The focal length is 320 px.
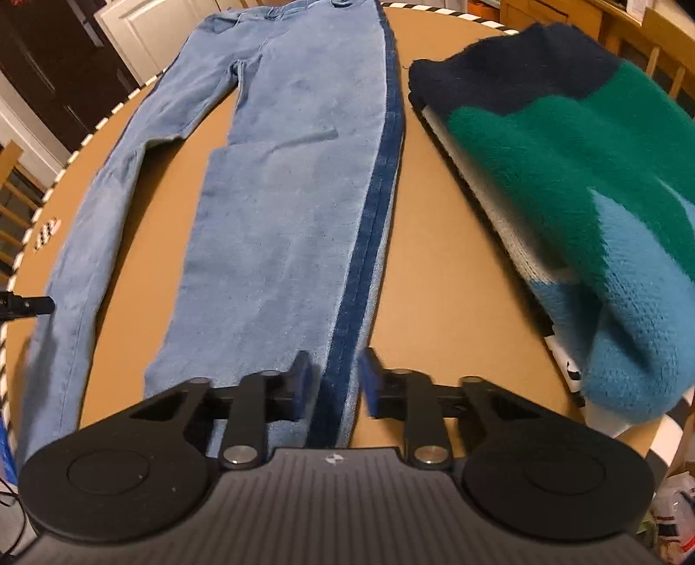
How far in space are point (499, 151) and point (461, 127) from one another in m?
0.032

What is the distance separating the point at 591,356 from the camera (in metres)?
0.096

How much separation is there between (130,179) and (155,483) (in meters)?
0.309

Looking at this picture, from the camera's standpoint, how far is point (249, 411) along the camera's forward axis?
2.90 inches

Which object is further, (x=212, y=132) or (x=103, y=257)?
(x=212, y=132)

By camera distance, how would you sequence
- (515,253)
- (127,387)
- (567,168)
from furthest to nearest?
1. (127,387)
2. (515,253)
3. (567,168)

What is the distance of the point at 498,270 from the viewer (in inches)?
6.97

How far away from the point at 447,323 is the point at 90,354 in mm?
270

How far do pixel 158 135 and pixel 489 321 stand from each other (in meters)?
0.368

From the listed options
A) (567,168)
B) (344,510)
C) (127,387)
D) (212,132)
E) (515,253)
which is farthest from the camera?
(212,132)

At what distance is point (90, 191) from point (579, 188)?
43.1 cm

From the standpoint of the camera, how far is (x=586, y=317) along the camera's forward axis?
0.353 feet

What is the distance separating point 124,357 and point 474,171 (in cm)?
27.1

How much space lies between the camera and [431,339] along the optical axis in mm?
171

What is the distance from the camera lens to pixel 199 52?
1.270 ft

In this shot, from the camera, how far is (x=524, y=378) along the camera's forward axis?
14.9 centimetres

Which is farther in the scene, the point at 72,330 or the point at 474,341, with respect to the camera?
the point at 72,330

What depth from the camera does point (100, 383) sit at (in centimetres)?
19.7

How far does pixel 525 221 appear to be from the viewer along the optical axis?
13.5 cm

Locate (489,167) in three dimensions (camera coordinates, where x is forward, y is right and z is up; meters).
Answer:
(0.143, 0.078, 0.058)

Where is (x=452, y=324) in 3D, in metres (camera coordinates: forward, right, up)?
(0.172, 0.065, -0.023)

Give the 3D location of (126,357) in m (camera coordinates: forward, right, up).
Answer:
(0.202, -0.157, -0.056)

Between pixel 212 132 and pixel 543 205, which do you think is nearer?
pixel 543 205
